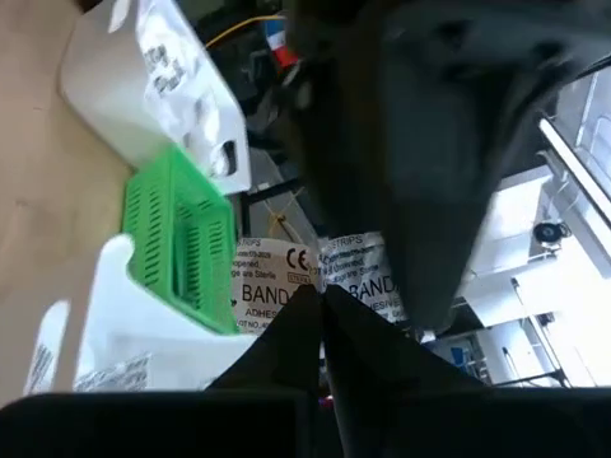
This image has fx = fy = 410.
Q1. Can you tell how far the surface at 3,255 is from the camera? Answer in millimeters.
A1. Around 225 mm.

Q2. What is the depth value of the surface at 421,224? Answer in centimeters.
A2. The surface at 421,224 sits about 10.4 cm away.

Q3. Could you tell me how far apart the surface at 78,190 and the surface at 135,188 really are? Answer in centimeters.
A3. Estimated: 5.3 cm.

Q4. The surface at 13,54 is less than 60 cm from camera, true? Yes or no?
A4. Yes

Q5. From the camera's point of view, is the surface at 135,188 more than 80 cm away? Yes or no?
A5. No

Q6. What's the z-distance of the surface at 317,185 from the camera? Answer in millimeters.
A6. It's 141 mm away.

